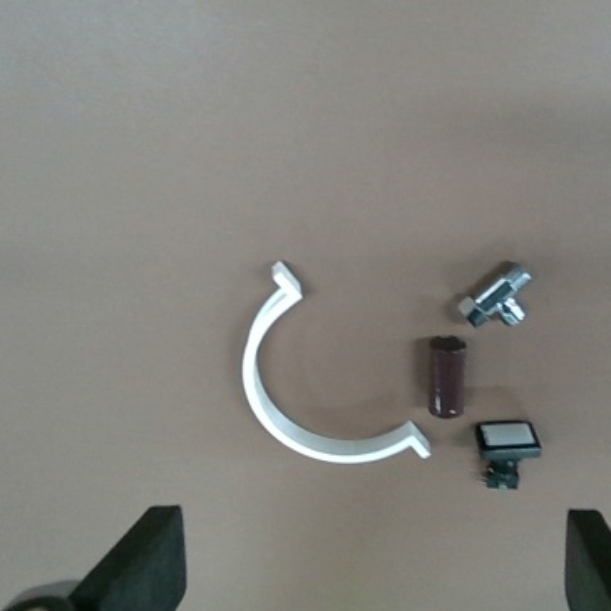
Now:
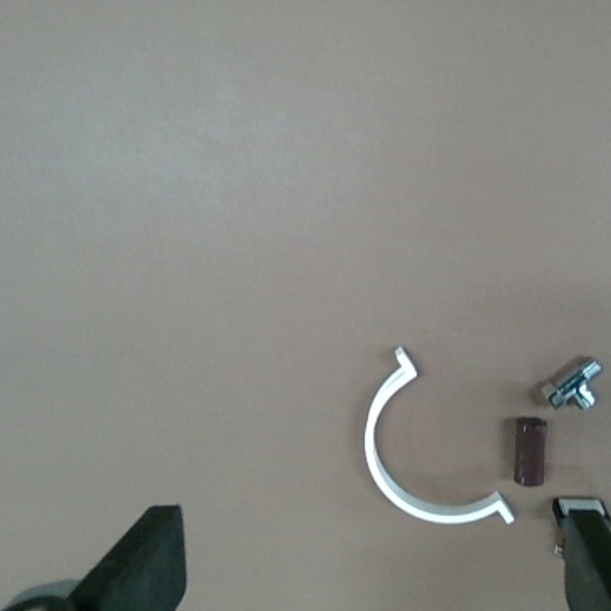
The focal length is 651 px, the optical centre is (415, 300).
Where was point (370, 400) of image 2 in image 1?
[247, 330]
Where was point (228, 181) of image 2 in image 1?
[8, 41]
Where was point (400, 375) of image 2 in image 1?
[281, 298]
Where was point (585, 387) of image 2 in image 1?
[511, 301]
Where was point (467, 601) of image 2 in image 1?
[382, 536]
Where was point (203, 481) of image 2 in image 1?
[47, 434]
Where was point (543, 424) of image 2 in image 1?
[461, 345]
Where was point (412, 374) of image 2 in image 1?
[296, 295]
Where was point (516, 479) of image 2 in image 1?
[432, 410]
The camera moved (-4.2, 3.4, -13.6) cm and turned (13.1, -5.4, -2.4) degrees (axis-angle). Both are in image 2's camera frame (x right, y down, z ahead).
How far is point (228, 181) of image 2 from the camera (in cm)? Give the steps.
In image 1: (8, 41)
Lens distortion: small
Without the rotation = (8, 41) rotated by (-13.1, 5.4, 2.4) degrees = (117, 196)
Disparity in x = 117 - 228 = -111 px
Pixels from centre = 117 - 415 = -298 px
Depth = (focal length · move right - pixels from centre · move ahead) / disparity = (651 · (-4.2) - (-298) · (-13.6)) / (-111) = (-2734.2 - 4052.8) / (-111) = -6787 / (-111) = 61.1 cm
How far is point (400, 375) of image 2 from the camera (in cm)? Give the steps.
In image 1: (281, 298)
Lens distortion: small
Without the rotation = (281, 298) rotated by (-13.1, 5.4, 2.4) degrees = (339, 444)
Disparity in y = 444 - 375 = 69 px
Pixels from centre = 444 - 300 = 144 px
Depth = (focal length · move down - pixels from centre · move ahead) / disparity = (651 · 3.4 - 144 · (-13.6)) / 69 = (2213.4 - (-1958.4)) / 69 = 4171.8 / 69 = 60.5 cm
